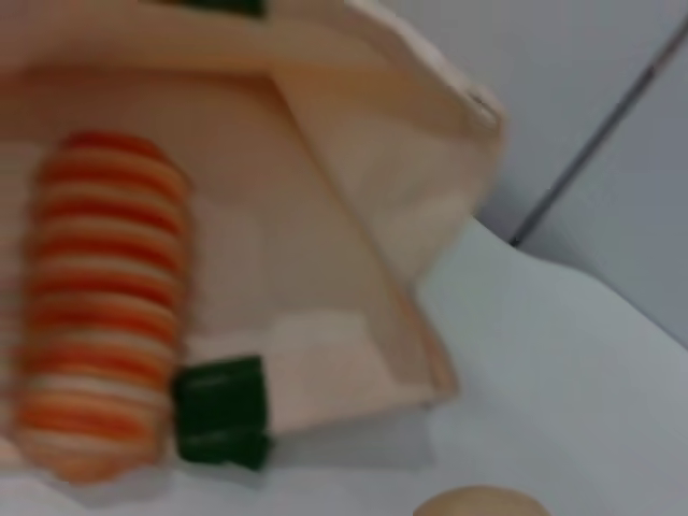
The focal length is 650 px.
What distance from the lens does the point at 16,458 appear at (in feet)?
0.801

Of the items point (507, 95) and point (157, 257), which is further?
point (507, 95)

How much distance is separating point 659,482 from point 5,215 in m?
0.322

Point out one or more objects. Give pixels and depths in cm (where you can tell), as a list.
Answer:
- bread (102,312): 25.1 cm
- bag (355,215)

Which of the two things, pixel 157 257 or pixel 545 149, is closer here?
pixel 157 257

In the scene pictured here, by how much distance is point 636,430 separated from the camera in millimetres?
323

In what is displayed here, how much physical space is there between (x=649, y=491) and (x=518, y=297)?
0.361 ft

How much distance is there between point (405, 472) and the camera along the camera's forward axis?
28.1 cm

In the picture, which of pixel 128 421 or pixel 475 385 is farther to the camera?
pixel 475 385

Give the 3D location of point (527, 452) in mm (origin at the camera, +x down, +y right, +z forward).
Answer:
(88, 81, 301)

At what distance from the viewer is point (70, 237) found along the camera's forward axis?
0.266m

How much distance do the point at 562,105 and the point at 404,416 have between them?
0.184 metres

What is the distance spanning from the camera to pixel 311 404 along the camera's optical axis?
0.277 m

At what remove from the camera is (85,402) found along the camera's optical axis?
0.769 feet

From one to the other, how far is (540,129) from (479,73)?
47 mm

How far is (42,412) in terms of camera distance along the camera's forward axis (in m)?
0.234

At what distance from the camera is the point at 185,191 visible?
310 millimetres

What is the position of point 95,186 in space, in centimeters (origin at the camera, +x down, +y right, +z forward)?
(-3.1, -10.9, 27.9)
